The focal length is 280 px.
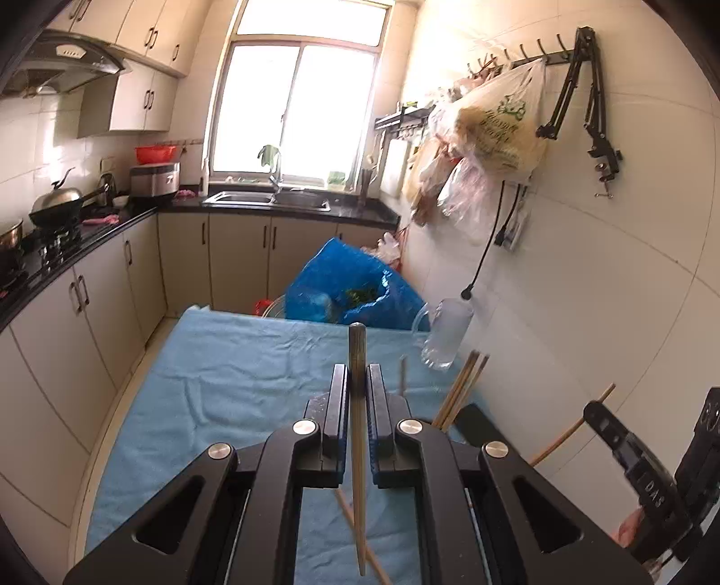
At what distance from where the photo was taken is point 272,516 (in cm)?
4.6

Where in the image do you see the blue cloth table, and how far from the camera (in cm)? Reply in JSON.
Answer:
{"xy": [216, 369], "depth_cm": 48.1}

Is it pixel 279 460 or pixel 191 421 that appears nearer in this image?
pixel 279 460

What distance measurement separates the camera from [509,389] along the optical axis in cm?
61.3

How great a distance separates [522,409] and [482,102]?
73.4cm

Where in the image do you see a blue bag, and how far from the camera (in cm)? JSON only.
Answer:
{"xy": [351, 284], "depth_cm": 95.8}

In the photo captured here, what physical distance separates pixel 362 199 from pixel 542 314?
63.22 inches

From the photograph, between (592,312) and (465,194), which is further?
(465,194)

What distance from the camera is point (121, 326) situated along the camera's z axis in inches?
39.69

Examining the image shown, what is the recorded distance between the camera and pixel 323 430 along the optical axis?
80 mm

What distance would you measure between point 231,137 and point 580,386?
7.728 ft

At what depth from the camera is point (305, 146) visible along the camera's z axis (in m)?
1.798

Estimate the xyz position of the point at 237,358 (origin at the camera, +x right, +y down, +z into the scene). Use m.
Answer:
(-0.247, 0.118, 0.522)

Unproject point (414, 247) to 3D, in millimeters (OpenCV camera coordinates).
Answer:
(274, -260, 1299)

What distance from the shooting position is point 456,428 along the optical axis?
1.551 ft

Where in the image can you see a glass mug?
(446, 333)

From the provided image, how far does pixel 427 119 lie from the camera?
112.3 centimetres

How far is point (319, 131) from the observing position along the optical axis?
1.751 metres

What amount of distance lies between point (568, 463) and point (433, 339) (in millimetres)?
438

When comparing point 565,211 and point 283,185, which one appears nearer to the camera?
point 565,211

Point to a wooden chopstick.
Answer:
(357,347)
